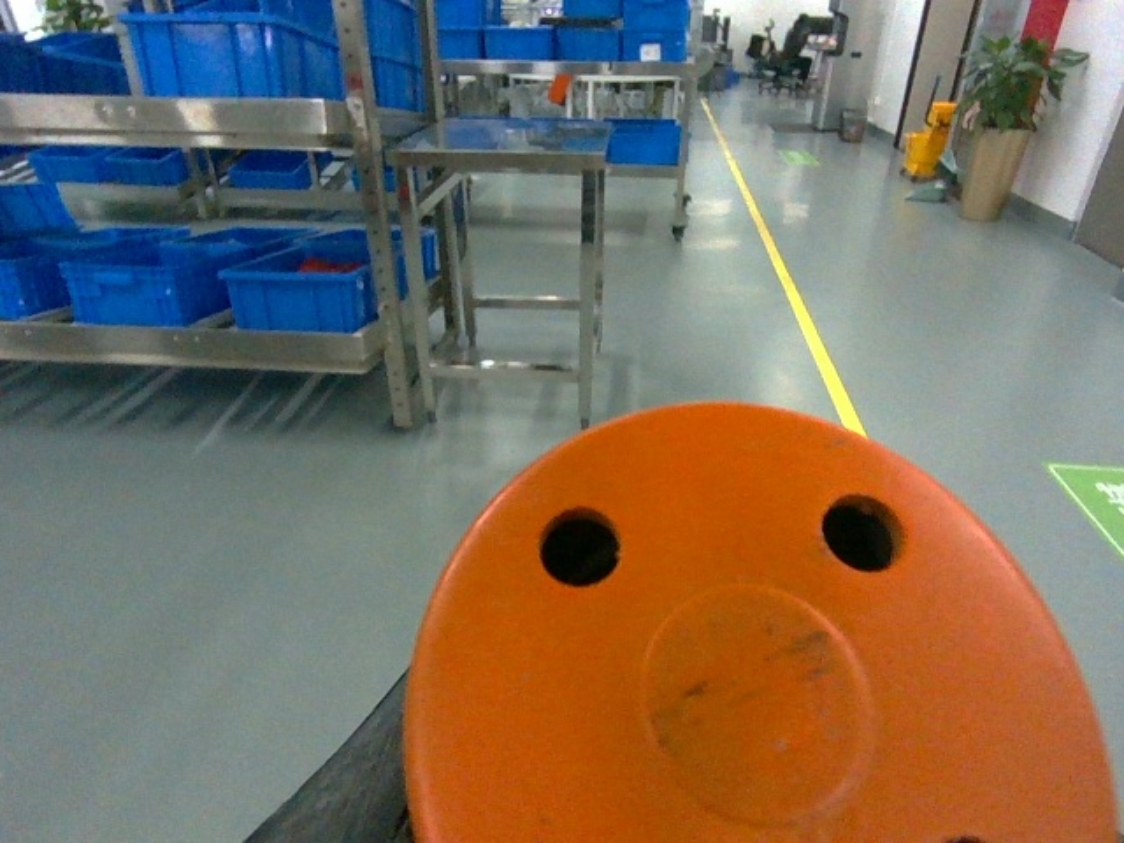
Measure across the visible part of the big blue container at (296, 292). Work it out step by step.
Physical span ≈ 36.6 cm
Endpoints: (232, 306), (373, 276)
Span in pixels = √((373 − 232)² + (306 − 276)²) = 144 px
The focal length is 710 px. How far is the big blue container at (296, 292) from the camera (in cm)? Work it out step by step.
Distance from the camera = focal length × physical span / span in pixels = 710 × 36.6 / 144 = 180.5 cm
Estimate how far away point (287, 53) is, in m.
1.516
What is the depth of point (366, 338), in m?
1.826
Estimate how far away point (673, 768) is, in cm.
6.9
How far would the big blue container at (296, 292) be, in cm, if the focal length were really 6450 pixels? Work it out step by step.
Distance from the camera = focal length × physical span / span in pixels = 6450 × 36.6 / 144 = 1639.4 cm
